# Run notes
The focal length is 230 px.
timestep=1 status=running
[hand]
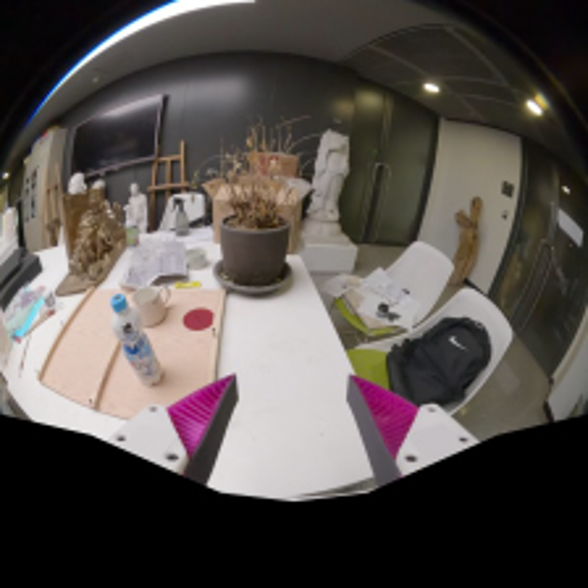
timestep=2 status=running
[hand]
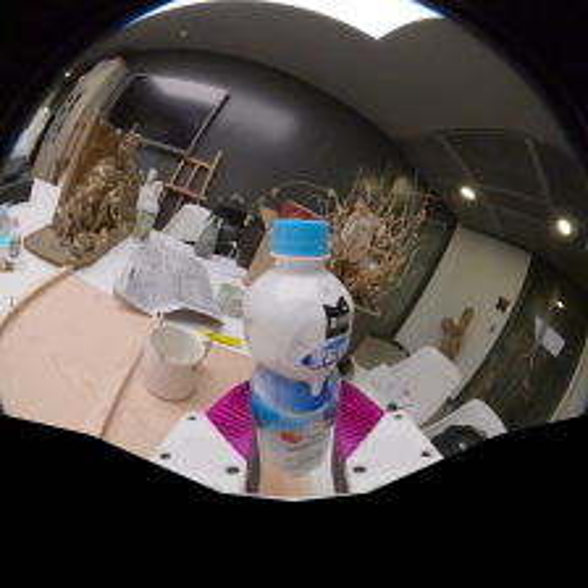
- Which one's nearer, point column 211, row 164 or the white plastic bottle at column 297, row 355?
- the white plastic bottle at column 297, row 355
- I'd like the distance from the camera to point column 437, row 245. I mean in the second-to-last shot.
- roughly 3256 mm
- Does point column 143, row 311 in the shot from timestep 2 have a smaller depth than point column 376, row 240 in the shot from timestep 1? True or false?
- true
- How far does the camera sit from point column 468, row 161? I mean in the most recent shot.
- roughly 1618 mm
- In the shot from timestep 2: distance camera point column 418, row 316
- roughly 3618 mm
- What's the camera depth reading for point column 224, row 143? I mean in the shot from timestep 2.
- roughly 1957 mm
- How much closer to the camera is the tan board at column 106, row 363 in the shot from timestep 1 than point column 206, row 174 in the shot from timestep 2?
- 1677 mm
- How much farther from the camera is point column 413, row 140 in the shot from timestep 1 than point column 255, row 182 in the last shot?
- 378 mm
